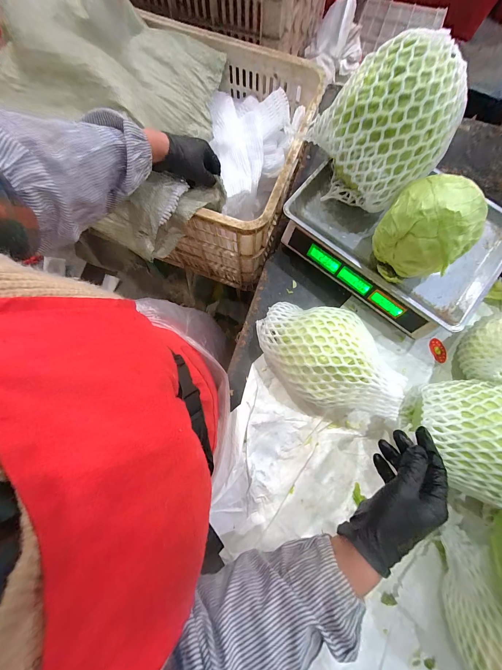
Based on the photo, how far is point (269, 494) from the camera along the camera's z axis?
0.416 meters

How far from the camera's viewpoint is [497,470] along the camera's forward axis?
11.82 inches

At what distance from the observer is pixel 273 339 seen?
1.290 ft

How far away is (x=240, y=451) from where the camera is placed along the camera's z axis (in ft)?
1.404

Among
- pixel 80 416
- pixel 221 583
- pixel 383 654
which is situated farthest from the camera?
pixel 383 654

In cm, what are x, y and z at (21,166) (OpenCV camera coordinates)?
(-23.2, -17.0, 25.6)

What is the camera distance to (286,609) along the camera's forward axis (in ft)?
0.805

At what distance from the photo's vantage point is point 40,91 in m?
0.470

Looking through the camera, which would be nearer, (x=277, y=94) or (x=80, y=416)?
(x=80, y=416)

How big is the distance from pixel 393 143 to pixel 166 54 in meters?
0.520

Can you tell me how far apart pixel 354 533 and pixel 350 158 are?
0.462m

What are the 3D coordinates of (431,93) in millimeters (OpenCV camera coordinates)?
(213, -285, 299)

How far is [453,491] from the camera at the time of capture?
0.422 metres

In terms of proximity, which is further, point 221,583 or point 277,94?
point 277,94

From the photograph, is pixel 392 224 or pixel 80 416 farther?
pixel 392 224

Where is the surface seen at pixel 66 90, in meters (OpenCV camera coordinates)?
(-0.329, -0.435, 0.452)

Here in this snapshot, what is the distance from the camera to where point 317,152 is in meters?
0.557

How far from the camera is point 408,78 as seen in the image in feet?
0.984

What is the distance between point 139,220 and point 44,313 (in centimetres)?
35.8

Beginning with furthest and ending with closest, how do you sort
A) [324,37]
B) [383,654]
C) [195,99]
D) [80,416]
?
[324,37] > [195,99] > [383,654] > [80,416]

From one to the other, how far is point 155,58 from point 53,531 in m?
0.759

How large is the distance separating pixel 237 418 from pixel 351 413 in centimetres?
20.4

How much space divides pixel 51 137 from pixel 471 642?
0.785m
